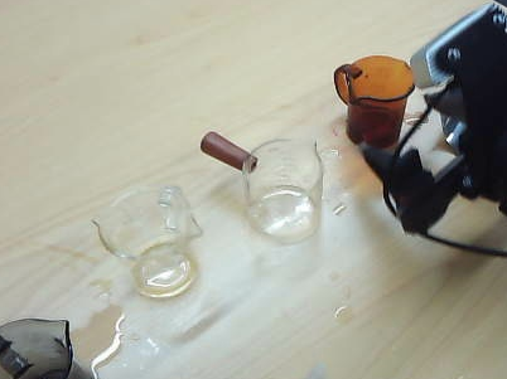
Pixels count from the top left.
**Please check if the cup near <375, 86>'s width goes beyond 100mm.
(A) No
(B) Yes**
A

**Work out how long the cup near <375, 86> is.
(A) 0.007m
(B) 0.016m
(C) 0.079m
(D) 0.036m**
C

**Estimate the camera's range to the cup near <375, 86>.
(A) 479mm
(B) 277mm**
A

